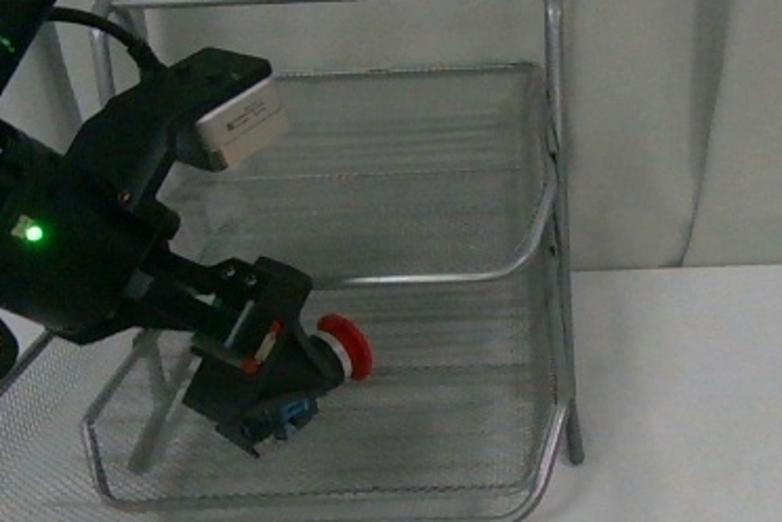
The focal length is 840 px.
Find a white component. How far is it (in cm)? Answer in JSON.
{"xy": [242, 125], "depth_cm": 29.9}
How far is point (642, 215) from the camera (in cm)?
72.3
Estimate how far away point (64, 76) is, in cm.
65.0
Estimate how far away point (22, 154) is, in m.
0.264
